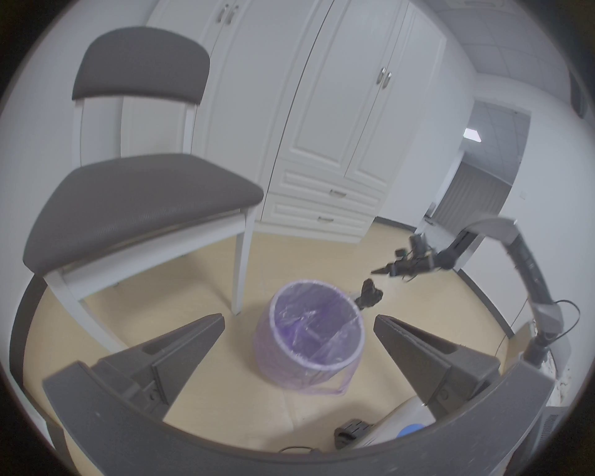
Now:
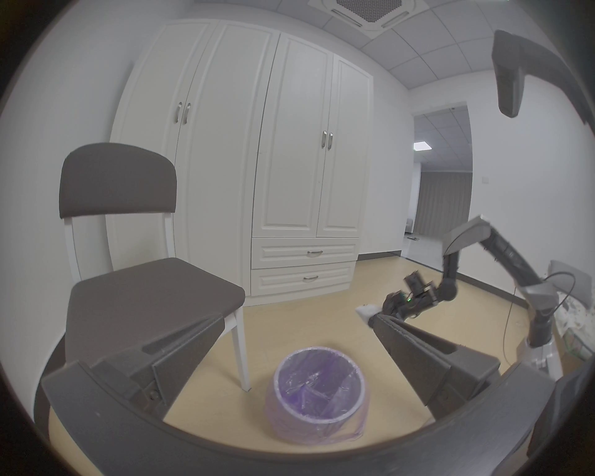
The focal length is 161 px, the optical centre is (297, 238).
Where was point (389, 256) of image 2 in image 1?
[403, 229]
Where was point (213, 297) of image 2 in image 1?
[226, 187]
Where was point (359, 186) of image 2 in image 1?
[403, 140]
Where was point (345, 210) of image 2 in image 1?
[381, 159]
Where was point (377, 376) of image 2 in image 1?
[366, 335]
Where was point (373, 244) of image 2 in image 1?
[393, 210]
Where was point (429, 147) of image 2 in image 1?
[479, 139]
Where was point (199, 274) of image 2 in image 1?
[213, 168]
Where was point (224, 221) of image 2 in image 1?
[250, 133]
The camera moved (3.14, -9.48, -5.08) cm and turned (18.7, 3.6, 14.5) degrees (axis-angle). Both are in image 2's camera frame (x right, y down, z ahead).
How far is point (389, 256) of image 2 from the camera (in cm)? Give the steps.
Same point in image 1: (403, 229)
Lens distortion: too large to triangulate
Estimated depth ≈ 235.6 cm
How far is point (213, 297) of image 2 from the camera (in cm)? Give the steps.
Same point in image 1: (226, 187)
Lens distortion: too large to triangulate
Estimated depth ≈ 30.9 cm
